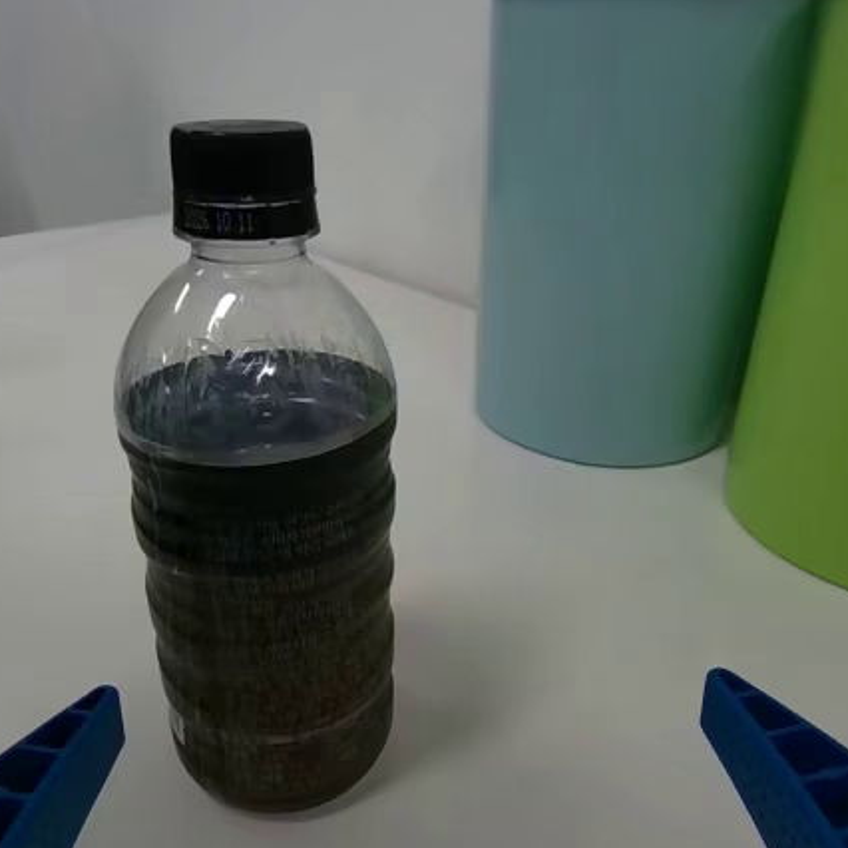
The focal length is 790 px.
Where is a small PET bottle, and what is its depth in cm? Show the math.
Pixel: (259, 486)
Endpoints: (130, 467), (391, 467)
Size in pixels = 391 - 130 = 261 px
Physical size ≈ 6.2 cm
Distance from the camera = focal length · physical size / size in pixels = 790 · 6.2 / 261 = 18.8 cm
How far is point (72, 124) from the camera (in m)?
1.11
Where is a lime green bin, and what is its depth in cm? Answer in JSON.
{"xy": [827, 295], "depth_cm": 29.9}
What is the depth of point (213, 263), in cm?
16.8
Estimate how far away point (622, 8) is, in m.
0.31
